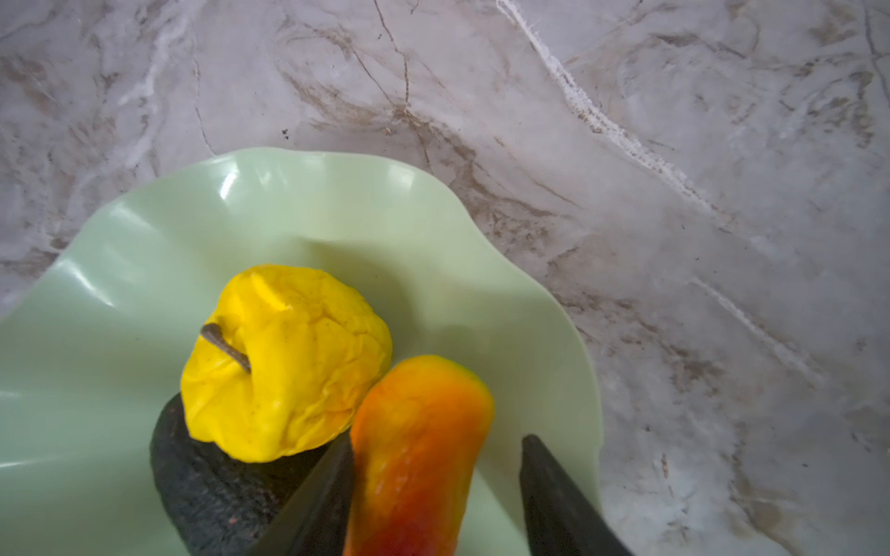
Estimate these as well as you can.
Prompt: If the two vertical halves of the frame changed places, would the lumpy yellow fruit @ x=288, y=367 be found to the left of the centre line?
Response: no

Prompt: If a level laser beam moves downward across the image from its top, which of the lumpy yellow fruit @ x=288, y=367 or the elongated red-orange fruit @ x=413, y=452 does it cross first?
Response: the lumpy yellow fruit

